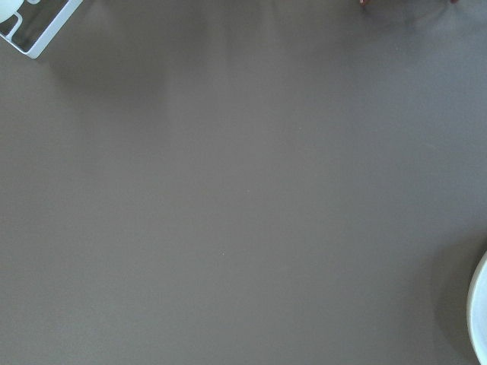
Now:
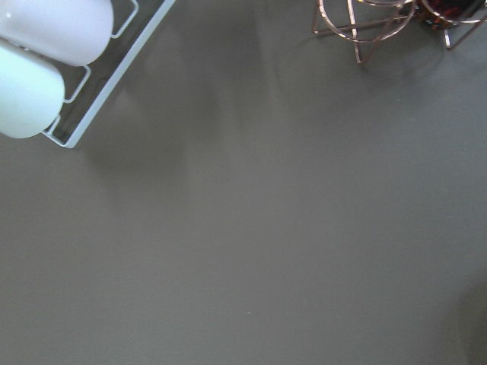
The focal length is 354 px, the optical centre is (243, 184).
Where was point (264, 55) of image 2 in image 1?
out of view
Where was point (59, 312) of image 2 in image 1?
out of view
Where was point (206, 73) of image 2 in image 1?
out of view
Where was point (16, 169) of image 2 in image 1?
out of view
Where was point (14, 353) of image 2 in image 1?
out of view
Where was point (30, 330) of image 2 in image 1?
out of view
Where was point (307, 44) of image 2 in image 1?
out of view
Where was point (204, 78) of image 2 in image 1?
out of view
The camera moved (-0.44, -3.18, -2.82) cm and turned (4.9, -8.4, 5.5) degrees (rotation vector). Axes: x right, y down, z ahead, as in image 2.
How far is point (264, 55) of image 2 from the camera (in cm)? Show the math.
Match in image 1: out of view, so can't triangulate
Depth by eye ≈ 39.2 cm
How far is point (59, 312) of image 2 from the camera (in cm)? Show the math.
Match in image 1: out of view, so can't triangulate
Depth by eye ≈ 40.0 cm
